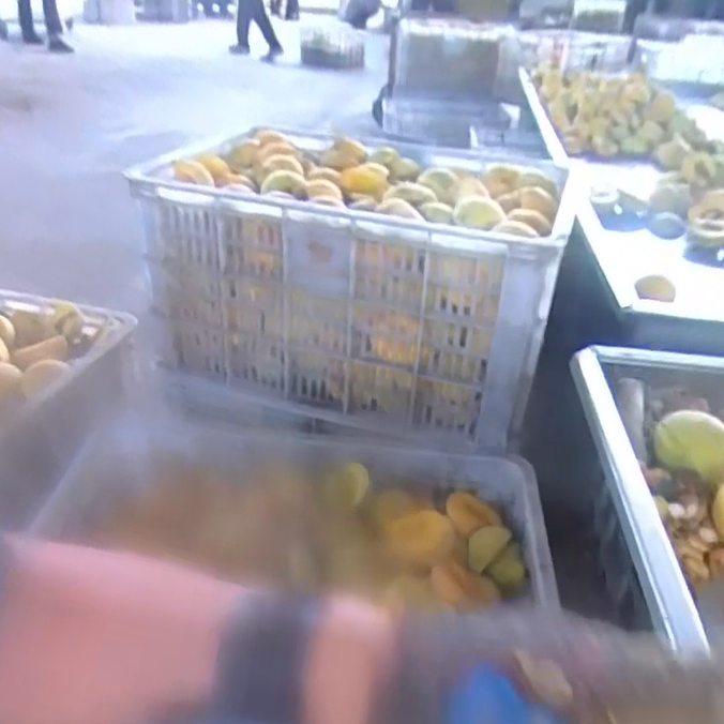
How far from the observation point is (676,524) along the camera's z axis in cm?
50.5

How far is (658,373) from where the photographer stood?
2.181ft

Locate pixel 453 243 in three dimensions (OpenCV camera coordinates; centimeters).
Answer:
(9.7, -12.6, 69.6)

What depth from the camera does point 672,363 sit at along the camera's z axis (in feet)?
2.178

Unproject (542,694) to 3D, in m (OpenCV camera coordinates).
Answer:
(0.053, 0.099, 0.194)

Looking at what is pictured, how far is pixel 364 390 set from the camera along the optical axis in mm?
863

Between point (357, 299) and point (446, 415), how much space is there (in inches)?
7.49

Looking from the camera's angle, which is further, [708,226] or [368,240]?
[708,226]

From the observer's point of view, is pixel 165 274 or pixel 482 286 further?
pixel 165 274

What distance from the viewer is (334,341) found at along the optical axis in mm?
833

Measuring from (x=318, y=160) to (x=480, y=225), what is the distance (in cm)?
40.3

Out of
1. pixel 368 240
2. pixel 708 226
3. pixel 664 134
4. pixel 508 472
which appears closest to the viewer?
pixel 368 240

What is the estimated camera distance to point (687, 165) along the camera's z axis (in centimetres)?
143.3

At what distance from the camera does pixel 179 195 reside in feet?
2.664

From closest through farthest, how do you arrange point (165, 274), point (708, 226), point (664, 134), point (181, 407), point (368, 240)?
1. point (368, 240)
2. point (165, 274)
3. point (181, 407)
4. point (708, 226)
5. point (664, 134)

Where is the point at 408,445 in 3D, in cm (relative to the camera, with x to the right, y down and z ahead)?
(5.9, 10.5, 83.1)

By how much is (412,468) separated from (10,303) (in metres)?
0.774

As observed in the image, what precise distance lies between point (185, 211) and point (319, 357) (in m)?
0.249

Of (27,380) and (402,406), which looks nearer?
(402,406)

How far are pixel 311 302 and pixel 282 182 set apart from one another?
0.525 feet

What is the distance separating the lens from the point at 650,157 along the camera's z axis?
1.869m

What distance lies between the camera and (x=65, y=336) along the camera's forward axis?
106.3 cm

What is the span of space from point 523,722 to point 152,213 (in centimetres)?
78.2
